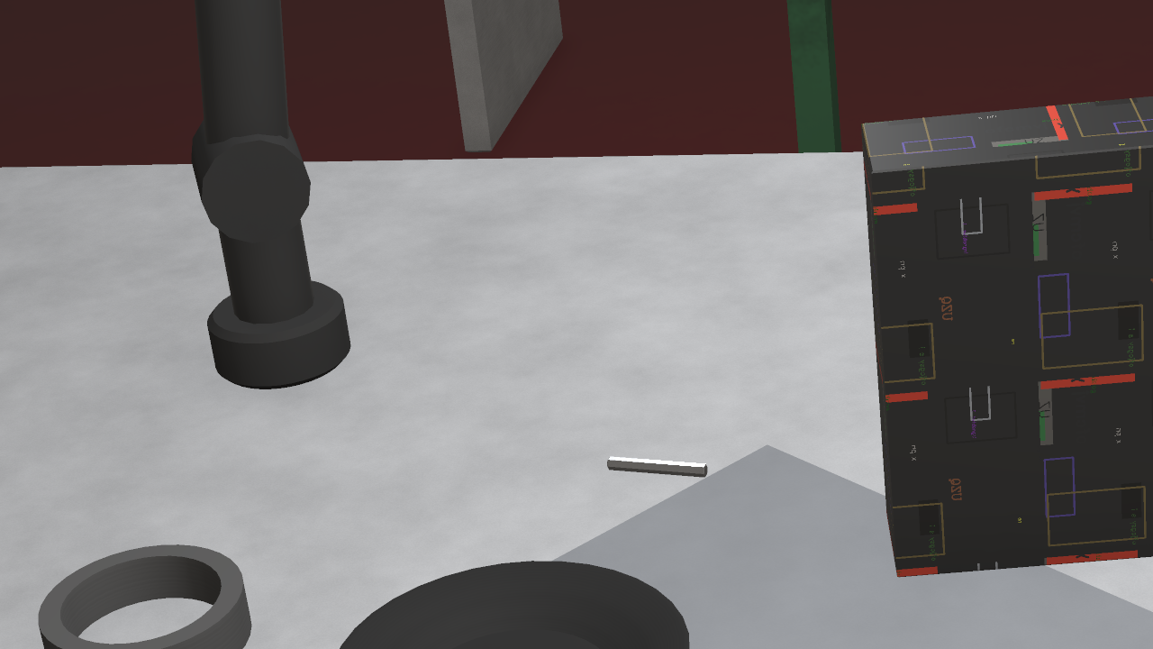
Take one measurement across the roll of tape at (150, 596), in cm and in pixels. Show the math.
True span ~ 9.9 cm
Endpoints: (46, 596), (245, 596)
Apparent span = 245 - 46 = 199 px
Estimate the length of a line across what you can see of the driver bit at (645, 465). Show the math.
True span ~ 5.3 cm
Endpoints: (607, 463), (707, 470)
Apparent span = sqrt((707 - 607)**2 + (470 - 463)**2) = 100 px
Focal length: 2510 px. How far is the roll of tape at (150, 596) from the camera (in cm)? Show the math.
Distance from the camera = focal length * true span / apparent span = 2510 * 9.9 / 199 = 124.9 cm
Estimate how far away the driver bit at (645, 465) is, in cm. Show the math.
Distance from the camera = focal length * true span / apparent span = 2510 * 5.3 / 100 = 133.0 cm
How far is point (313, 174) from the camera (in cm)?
169.9
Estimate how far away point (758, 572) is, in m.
1.178
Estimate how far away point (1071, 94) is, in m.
3.767
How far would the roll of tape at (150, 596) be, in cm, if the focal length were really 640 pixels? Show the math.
Distance from the camera = focal length * true span / apparent span = 640 * 9.9 / 199 = 31.8 cm
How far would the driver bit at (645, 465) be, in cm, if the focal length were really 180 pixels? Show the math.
Distance from the camera = focal length * true span / apparent span = 180 * 5.3 / 100 = 9.5 cm
